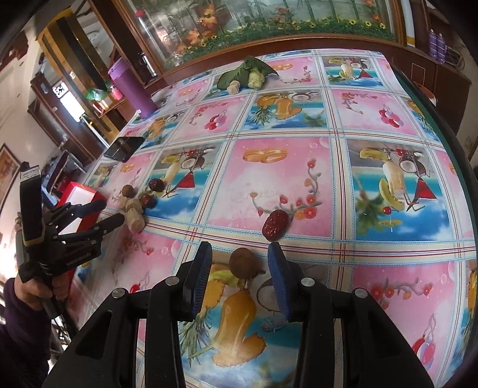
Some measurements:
**Question:** Dragging both straight at the camera, does the black phone reach it before the wrinkled red date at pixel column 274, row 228?
**Answer:** No.

**Question:** In standard image coordinates, where y grows downward, which of the wrinkled red date or the black phone has the larger y value?
**Answer:** The wrinkled red date.

**Question:** If a depth image from this camera shows near things brighter, would the black phone appear brighter than the brown round fruit at pixel column 244, row 264?
**Answer:** No.

**Question:** With y growing downward, would a filter keeping objects whose y is greater than the y of the black phone keep the brown round fruit at pixel column 244, row 264?
**Answer:** Yes.

**Question:** Name the side of the black phone where the wrinkled red date is, left or right.
**Answer:** Right.

**Question:** If the wrinkled red date's image x-coordinate (increasing rightward) were mistakenly reported using the black phone's, would the value be too large or too small?
**Answer:** Too small.

